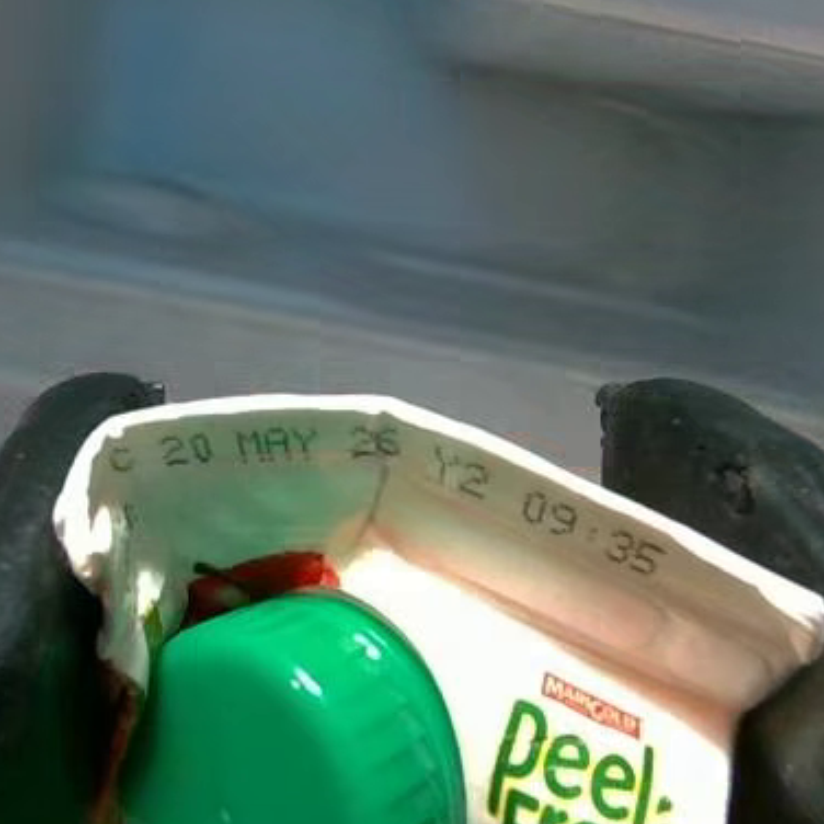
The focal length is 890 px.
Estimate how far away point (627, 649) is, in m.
0.065
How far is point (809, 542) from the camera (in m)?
0.064
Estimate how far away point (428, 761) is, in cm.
6.2
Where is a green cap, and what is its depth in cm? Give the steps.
Position in the image: (292, 733)
Endpoints: (143, 723), (450, 723)
Span in pixels = 450 − 143 = 307 px
True span ≈ 2.2 cm
Depth = focal length × true span ÷ span in pixels = 890 × 2.2 ÷ 307 = 6.4 cm
